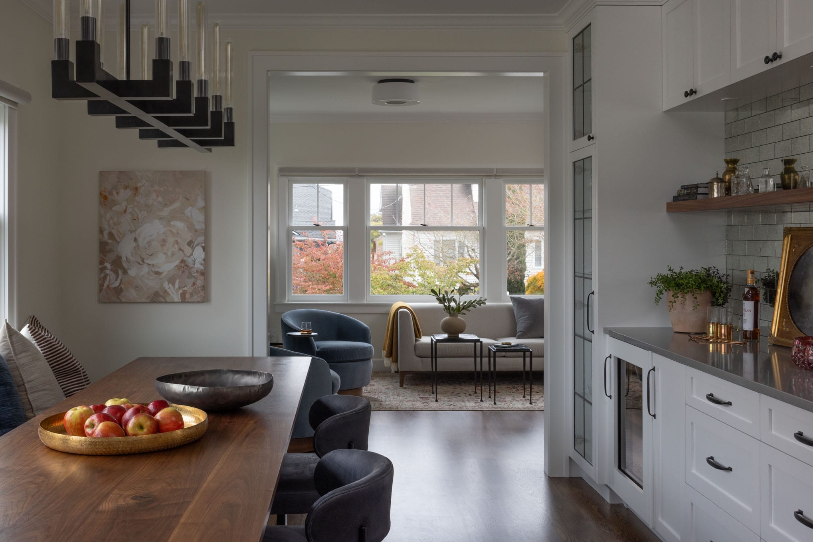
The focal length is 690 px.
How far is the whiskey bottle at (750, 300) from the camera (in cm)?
297.9
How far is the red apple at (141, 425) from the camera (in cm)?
183.1
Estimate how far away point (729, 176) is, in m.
3.205
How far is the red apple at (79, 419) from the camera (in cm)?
187.5
